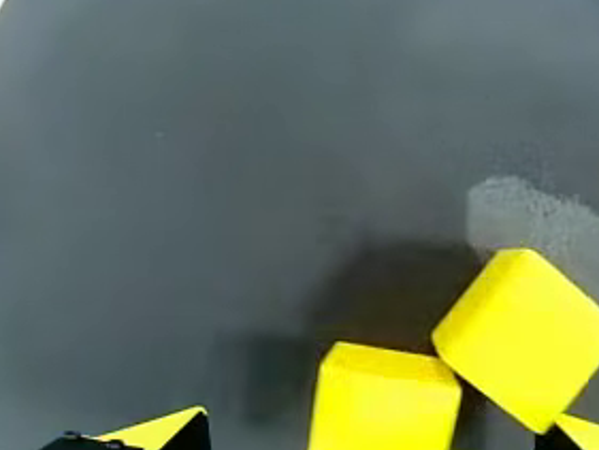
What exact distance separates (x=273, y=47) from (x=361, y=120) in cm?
3.7

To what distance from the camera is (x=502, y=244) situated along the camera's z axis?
112mm

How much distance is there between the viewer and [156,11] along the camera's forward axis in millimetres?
142

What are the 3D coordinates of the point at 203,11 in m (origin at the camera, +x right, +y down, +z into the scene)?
(-0.034, -0.072, 0.138)

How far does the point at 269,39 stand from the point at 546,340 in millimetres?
114

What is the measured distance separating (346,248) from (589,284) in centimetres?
7.0

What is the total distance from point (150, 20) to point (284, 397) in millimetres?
133

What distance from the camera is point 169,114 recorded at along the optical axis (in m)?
0.136

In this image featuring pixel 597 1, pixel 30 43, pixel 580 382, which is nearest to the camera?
pixel 580 382

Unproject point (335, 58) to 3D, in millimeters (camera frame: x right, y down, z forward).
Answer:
(10, -49, 127)

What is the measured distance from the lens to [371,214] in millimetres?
120

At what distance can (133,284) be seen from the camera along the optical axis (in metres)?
0.134

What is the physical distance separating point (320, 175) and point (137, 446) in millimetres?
83

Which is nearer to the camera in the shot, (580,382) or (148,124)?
(580,382)

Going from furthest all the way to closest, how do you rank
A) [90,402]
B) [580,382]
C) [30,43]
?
[30,43]
[90,402]
[580,382]

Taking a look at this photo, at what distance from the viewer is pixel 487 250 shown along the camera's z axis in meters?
0.113

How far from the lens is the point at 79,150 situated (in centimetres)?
14.3

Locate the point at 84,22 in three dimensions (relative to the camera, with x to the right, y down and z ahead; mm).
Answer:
(-87, -79, 149)

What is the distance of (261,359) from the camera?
12.4 cm

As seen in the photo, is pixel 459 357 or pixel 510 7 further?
pixel 510 7

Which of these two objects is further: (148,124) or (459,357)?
(148,124)

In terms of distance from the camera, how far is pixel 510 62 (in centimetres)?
11.5

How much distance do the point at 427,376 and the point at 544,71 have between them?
0.307 ft
